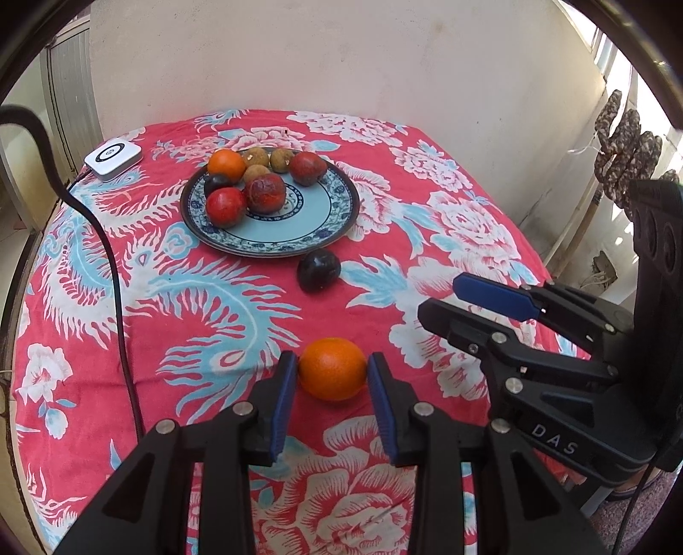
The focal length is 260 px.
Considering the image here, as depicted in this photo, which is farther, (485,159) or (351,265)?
(485,159)

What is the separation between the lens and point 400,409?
7.9cm

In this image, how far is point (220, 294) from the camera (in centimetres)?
15.5

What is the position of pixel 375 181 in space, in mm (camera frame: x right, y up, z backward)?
(49, 121, -264)

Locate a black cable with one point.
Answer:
(107, 256)

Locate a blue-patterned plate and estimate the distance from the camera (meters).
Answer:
(333,213), 0.210 meters

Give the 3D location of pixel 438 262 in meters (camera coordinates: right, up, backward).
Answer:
(0.093, 0.026, -0.211)

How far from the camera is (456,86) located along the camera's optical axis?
1.120 feet

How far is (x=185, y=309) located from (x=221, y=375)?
0.049 meters

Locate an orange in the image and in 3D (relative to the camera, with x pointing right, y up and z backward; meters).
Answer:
(332, 368), at (0.001, -0.034, -0.115)

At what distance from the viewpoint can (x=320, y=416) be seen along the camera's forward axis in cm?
12.9

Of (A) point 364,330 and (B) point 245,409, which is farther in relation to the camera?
(A) point 364,330

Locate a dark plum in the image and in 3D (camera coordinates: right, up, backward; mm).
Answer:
(318,270), at (-7, 13, -156)

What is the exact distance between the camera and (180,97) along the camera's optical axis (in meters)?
0.246

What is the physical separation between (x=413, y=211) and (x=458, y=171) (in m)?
0.186

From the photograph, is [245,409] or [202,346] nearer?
[245,409]

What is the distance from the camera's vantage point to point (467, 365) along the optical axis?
0.163 metres

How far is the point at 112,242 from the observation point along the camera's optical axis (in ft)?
0.513

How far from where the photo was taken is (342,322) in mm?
163

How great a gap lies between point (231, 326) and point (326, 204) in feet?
0.431

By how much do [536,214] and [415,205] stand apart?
97.6cm
